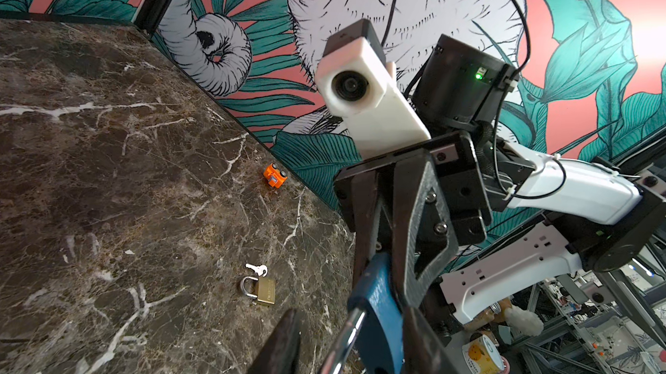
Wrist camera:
The gripper backs away from the small silver key at (257, 268) by moving to the right.
Compared with the small silver key at (257, 268), the shackle at (337, 354) is, in distance from the camera, closer.
